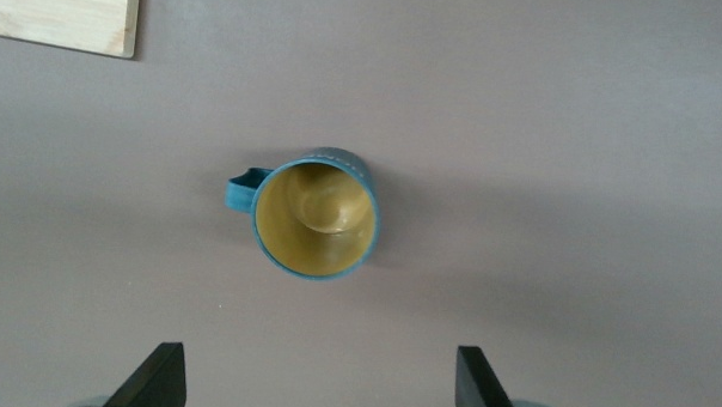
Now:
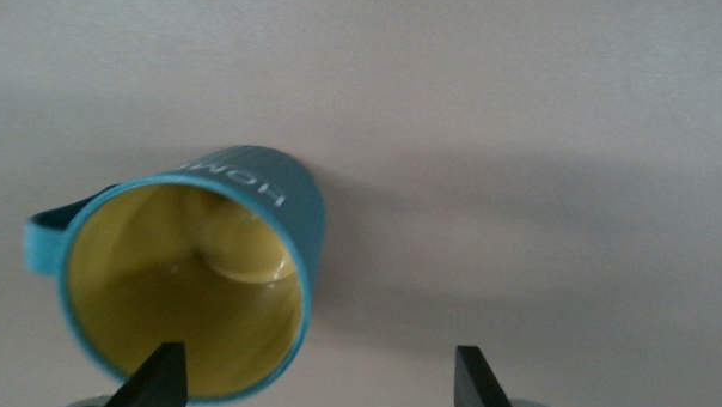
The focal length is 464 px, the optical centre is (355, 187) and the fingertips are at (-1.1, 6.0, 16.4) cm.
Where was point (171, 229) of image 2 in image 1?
[281, 198]
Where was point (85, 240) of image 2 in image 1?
[262, 194]
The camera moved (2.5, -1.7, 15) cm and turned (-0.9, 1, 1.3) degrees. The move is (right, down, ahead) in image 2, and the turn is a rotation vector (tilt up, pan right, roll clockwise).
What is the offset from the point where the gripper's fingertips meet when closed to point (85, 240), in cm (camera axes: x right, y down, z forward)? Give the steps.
Same point in image 1: (262, 194)
Lens distortion: small
Corrected for the turn = (262, 194) rotated by (0.9, -1, -1.3) degrees = (254, 189)
Disparity in x = 254 - 85 = 169 px
Pixels from centre = 254 - 355 = -101 px
Depth = (focal length × move right - pixels from centre × move ahead) / disparity = (464 × 2.5 - (-101) × 15) / 169 = (1160 - (-1515)) / 169 = 2675 / 169 = 15.8 cm
Right of the camera = (x - centre x) × depth / focal length = (85 - 355) × 15.8 / 464 = -9.2 cm
Down from the camera = (y - centre y) × depth / focal length = (240 - 187) × 15.8 / 464 = 1.8 cm
Offset = (right, down, depth) - fingertips = (-9.2, 1.8, 15.8) - (-1.1, 6.0, 16.4) = (-8.1, -4.2, -0.6) cm
Between the fingers? no
